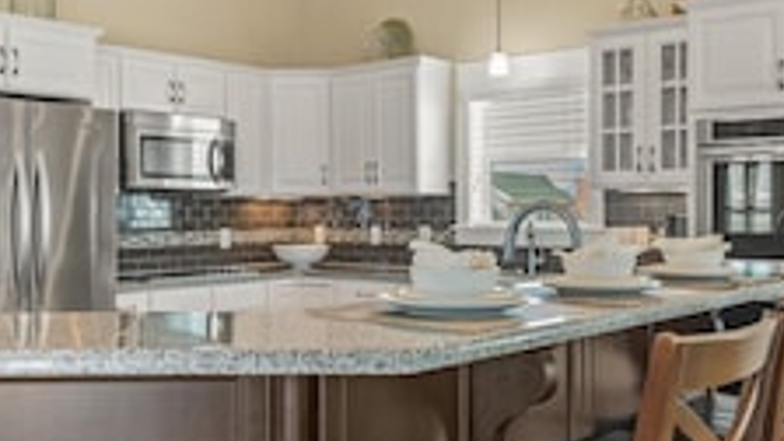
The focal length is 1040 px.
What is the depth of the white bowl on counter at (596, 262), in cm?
250.8
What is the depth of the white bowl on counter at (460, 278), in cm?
199.1
